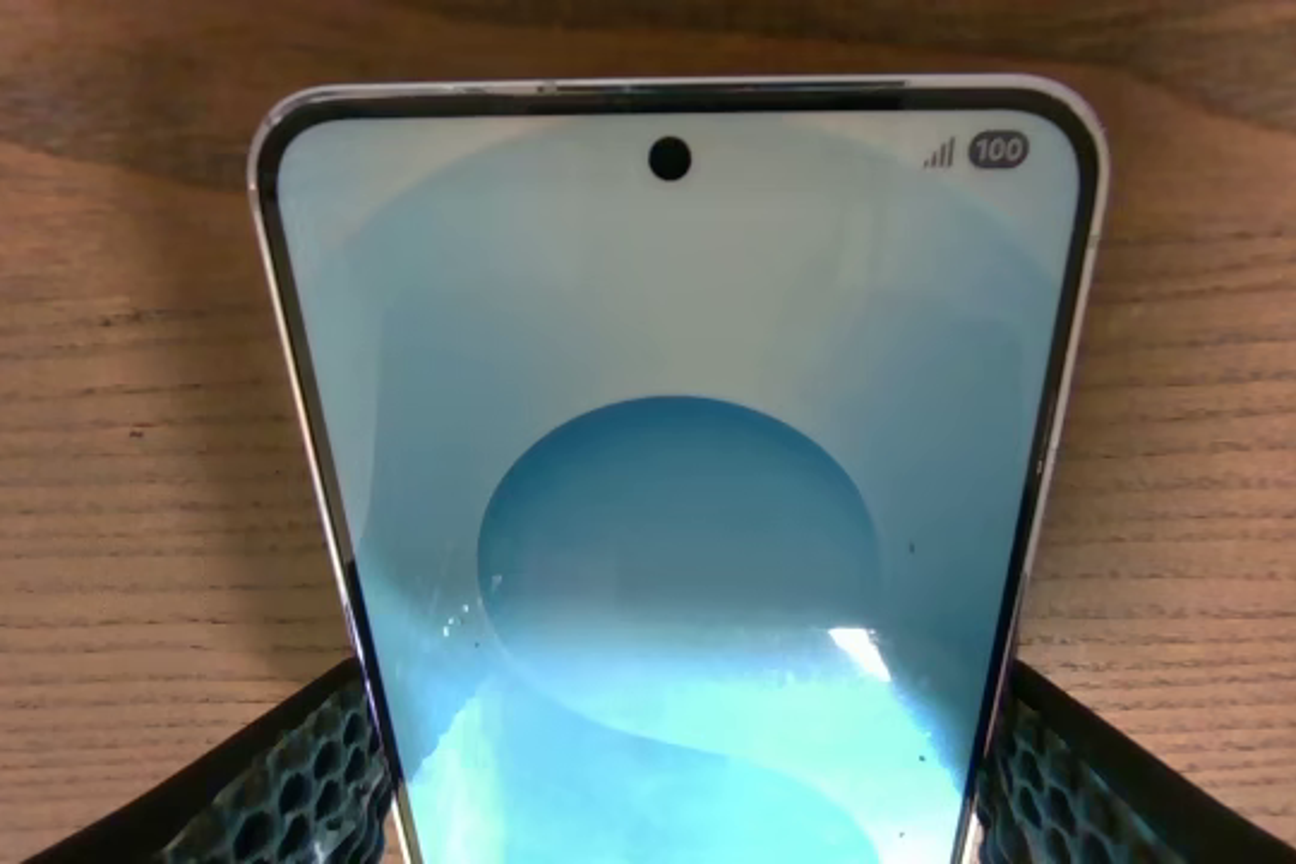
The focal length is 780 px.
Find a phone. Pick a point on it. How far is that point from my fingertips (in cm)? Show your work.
Where the fingertips would meet: at (665, 709), depth ≈ 9.5 cm
Phone: at (680, 308), depth ≈ 7.0 cm
Forward = object depth − fingertip depth = 7.0 − 9.5 = -2.5 cm
Right of the fingertips ≈ 0.2 cm
Down from the fingertips ≈ -4.5 cm
Straight-line distance = √(forward² + right² + down²) = √((-2.5)² + 0.2² + (-4.5)²) = 5.2 cm
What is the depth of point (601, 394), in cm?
7.3
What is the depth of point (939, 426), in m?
0.074
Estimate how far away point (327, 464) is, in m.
0.078
